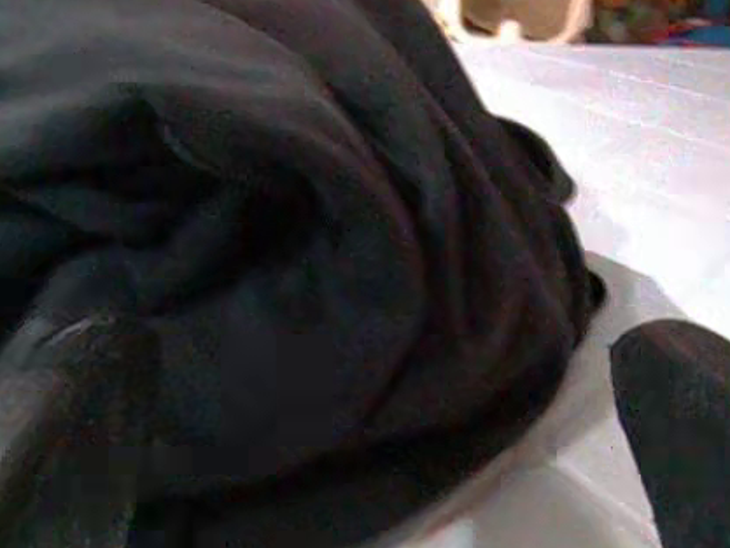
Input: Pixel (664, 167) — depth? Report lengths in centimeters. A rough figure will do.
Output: The depth is 39 cm.
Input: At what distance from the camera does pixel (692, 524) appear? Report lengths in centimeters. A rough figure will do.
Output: About 8 cm.
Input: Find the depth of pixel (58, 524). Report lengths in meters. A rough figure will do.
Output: About 0.07 m.
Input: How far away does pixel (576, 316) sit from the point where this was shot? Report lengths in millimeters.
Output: Approximately 232 mm.
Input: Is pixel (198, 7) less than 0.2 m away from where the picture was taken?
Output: yes
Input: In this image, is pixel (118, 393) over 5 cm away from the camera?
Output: yes
